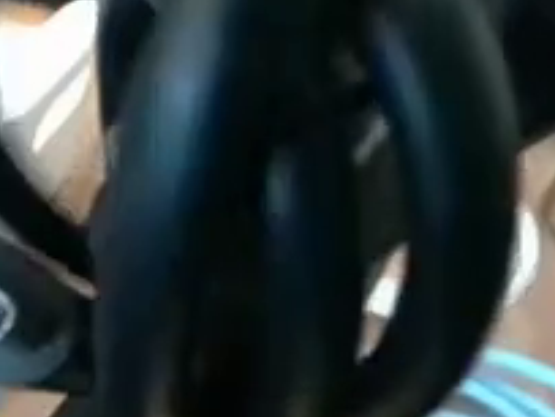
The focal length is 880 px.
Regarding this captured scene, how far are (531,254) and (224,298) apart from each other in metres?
0.437

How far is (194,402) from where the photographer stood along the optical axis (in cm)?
7.1

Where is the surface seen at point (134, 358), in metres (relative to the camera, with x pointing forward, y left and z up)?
(0.068, 0.011, -0.012)

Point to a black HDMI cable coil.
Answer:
(224, 115)

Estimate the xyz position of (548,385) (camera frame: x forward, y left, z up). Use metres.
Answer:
(0.391, -0.111, -0.074)

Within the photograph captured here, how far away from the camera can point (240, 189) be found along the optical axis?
62mm

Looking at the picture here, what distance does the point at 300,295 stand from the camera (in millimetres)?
66

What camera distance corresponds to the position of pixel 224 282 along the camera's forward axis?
0.066 m

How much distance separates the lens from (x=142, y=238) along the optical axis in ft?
0.206

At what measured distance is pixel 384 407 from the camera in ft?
0.232

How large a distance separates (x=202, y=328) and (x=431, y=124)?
2.2cm

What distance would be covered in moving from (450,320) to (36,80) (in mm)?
315

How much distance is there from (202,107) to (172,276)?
0.013 metres

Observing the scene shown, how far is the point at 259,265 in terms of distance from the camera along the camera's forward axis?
66 millimetres

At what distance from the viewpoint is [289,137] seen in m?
0.062
